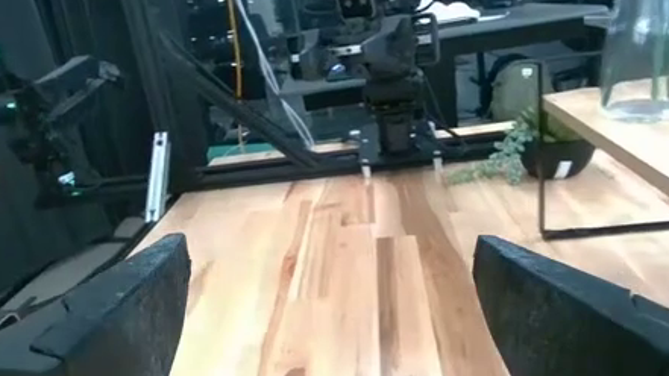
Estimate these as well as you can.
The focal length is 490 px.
- My fingers vs the vase at (650, 93): how far apart, left to right? Report lengths in mm. Roughly is fine. Leave out the unit. Use signs: + is right.
= 239
- How far in the gripper's pointing direction does the vase at (650, 93) lie beyond the fingertips? Report lengths in mm. Roughly is fine. Leave out the unit.
= 245
